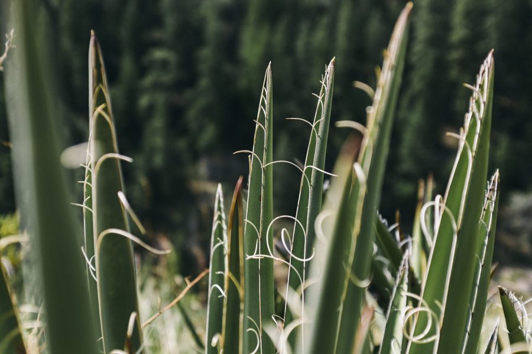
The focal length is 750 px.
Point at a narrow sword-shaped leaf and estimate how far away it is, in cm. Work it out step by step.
Position in the image: (310, 191)
Endpoints: (291, 342), (333, 59)
Size in the image = sqrt((333 - 291)^2 + (342 - 59)^2) = 286 px
Real size ≈ 24.0 cm
Distance = focal length * real size / size in the image = 750 * 24.0 / 286 = 62.9 cm
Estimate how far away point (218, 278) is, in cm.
66.1
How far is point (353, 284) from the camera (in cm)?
50.9
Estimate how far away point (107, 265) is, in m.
0.551
